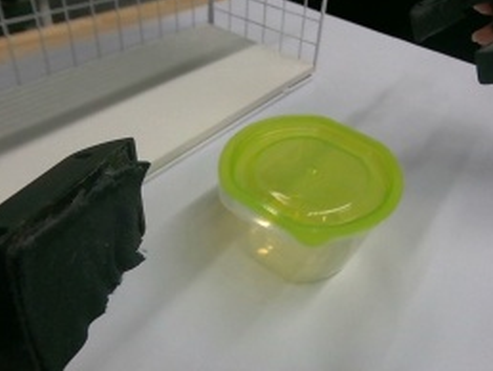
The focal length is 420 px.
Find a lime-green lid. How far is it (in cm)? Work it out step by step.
Location: (310, 190)
Edge pixels: (236, 135), (387, 217)
Apparent size = √((387 − 236)² + (217 − 135)²) = 172 px
True size ≈ 10.2 cm
Depth = focal length × true size / apparent size = 420 × 10.2 / 172 = 24.9 cm
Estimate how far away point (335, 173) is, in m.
0.254
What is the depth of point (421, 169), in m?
0.359
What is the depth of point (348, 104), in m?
0.429
